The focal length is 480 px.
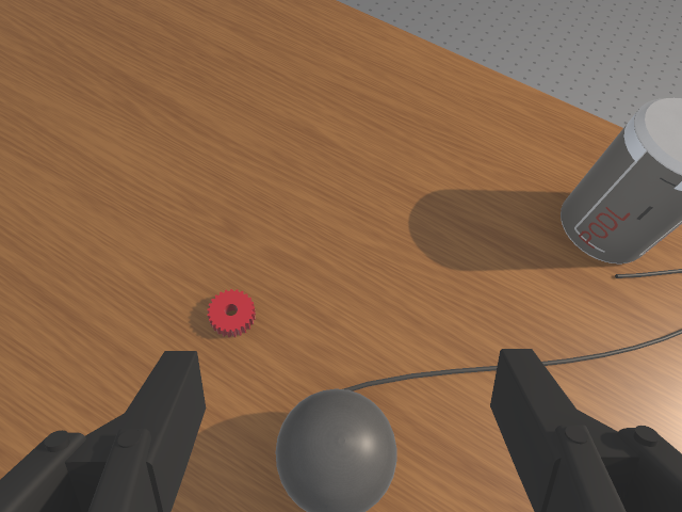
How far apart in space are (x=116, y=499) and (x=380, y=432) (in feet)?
0.59

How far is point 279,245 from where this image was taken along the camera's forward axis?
369 mm

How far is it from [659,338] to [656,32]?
1.97 meters

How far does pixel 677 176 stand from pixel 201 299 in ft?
1.05

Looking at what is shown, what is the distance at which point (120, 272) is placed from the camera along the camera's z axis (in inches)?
13.62

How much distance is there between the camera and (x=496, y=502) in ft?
0.96

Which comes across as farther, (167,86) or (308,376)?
(167,86)

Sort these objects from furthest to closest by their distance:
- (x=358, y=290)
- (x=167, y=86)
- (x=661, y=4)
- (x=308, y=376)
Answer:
1. (x=661, y=4)
2. (x=167, y=86)
3. (x=358, y=290)
4. (x=308, y=376)

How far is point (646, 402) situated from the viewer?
0.33m

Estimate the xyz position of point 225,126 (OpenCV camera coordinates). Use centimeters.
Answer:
(-10.2, -11.5, 42.6)

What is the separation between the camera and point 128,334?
12.74 inches

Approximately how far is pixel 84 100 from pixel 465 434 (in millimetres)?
414

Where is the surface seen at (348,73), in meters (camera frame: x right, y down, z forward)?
(0.008, -0.181, 0.476)

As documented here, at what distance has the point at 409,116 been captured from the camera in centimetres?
45.3

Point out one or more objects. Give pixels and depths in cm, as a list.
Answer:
- gear (228, 305): 33.0 cm
- can (631, 188): 32.6 cm
- ball (336, 452): 23.5 cm

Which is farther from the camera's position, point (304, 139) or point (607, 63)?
point (607, 63)

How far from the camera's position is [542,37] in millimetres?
1736

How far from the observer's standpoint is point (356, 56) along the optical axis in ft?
1.61
